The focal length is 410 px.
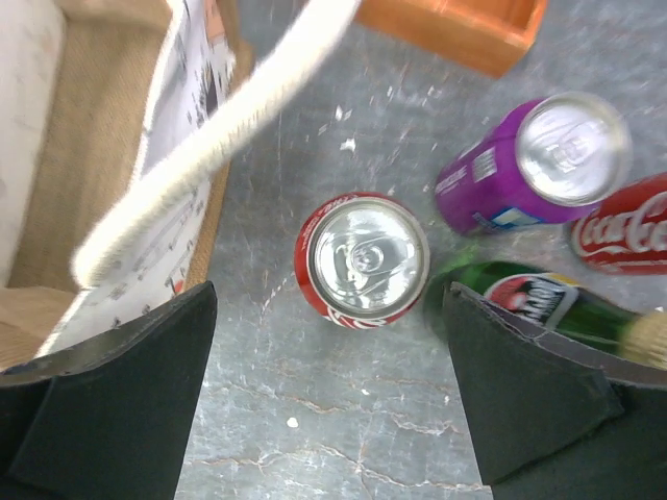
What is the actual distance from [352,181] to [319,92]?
71mm

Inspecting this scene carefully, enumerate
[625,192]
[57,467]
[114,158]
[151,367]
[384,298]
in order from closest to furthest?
1. [57,467]
2. [151,367]
3. [384,298]
4. [625,192]
5. [114,158]

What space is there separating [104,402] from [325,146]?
246 millimetres

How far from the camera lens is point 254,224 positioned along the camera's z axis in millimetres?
289

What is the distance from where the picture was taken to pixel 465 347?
12.5 centimetres

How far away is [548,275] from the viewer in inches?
7.27

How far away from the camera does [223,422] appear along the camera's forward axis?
27.9cm

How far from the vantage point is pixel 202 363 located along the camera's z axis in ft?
0.44

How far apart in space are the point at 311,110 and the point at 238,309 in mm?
153

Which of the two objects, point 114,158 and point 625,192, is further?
point 114,158

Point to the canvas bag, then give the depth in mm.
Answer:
(99, 167), 281 mm

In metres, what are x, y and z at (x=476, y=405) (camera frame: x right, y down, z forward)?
(0.041, 0.044, 0.115)

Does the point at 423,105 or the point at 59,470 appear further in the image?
the point at 423,105

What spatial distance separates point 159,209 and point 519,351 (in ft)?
0.32

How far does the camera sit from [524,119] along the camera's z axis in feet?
0.62

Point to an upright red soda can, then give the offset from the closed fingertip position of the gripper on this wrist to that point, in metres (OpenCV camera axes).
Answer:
[362,258], offset (0.014, -0.014, 0.028)

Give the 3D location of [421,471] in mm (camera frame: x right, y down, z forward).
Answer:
(63, 156, 286)

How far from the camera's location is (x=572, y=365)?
77 millimetres

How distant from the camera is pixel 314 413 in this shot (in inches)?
11.19
